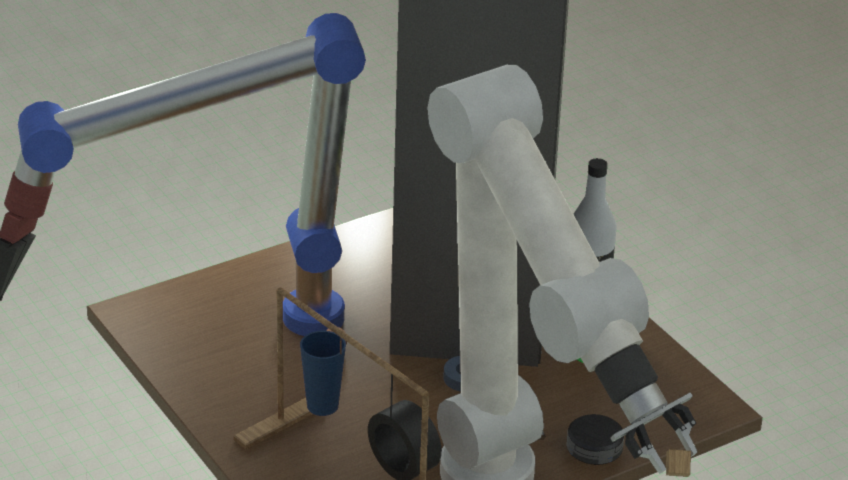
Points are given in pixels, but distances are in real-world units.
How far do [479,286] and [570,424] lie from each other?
1.225ft

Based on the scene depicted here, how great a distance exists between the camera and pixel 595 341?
2.97 meters

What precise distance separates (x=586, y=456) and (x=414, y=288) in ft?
1.26

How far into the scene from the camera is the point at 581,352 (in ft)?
9.73

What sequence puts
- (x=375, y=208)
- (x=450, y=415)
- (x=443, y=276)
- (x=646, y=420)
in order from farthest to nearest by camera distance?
(x=375, y=208) > (x=443, y=276) > (x=450, y=415) > (x=646, y=420)

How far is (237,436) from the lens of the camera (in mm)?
3452

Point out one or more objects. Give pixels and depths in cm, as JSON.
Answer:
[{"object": "cup", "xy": [322, 371], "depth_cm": 329.6}]

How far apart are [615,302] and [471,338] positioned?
335mm

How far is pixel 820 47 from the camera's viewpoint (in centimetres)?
614.1

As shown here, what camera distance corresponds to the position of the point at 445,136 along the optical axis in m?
3.10

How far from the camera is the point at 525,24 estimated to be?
10.766ft

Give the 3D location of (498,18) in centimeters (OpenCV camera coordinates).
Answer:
(10.6, -31.7, 328.0)

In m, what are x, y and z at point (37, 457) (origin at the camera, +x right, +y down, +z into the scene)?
(-0.788, 0.443, 4.678)

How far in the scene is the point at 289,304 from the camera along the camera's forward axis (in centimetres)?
368.9

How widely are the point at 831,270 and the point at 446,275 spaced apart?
1.97m

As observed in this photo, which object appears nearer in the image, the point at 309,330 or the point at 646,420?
the point at 646,420

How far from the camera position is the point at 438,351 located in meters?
3.63

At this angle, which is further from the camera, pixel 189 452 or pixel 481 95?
pixel 189 452
